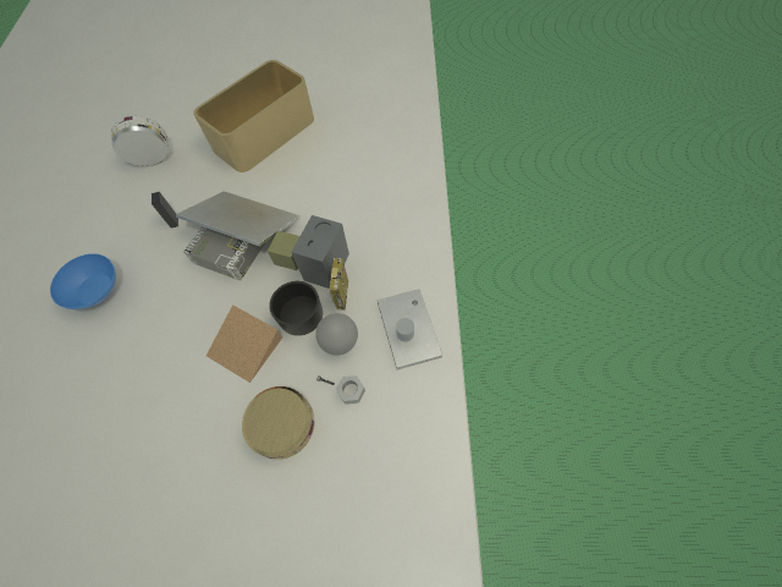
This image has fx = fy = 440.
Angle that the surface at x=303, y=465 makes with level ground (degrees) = 0
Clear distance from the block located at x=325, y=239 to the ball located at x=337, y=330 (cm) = 5.7
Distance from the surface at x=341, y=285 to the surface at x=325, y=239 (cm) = 6.8
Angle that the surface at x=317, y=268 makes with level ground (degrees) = 90
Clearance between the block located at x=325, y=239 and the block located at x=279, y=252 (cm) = 1.8
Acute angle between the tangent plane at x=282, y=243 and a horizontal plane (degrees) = 0
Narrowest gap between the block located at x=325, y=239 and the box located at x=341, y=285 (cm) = 0.6
